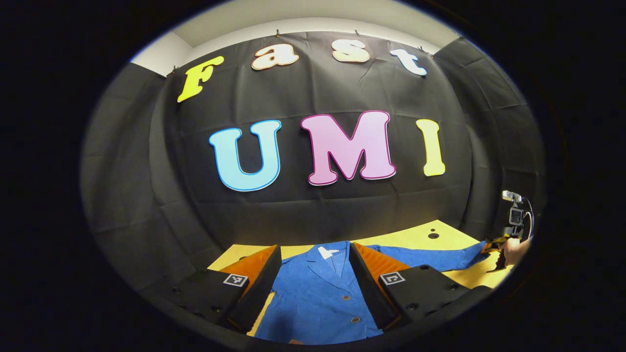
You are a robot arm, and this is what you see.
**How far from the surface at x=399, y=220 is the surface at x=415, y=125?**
492 mm

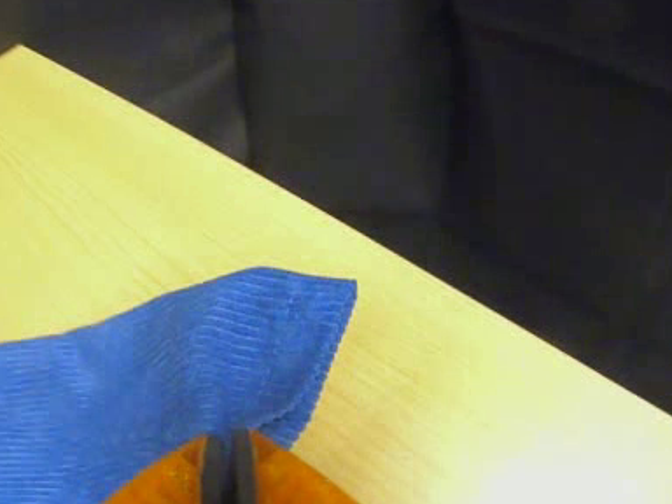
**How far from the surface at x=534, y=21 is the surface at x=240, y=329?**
440 mm

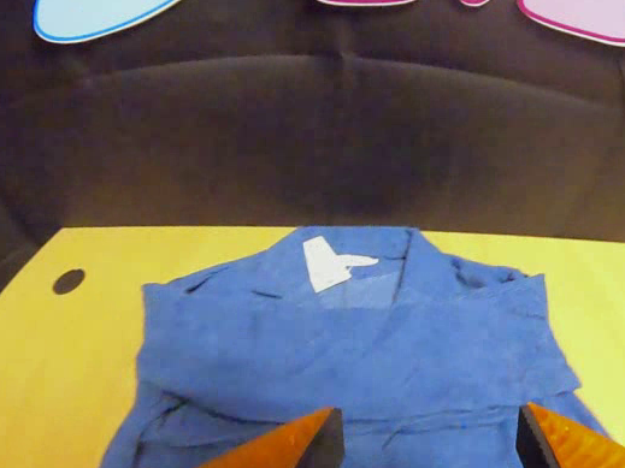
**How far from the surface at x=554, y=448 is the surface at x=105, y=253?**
602 mm

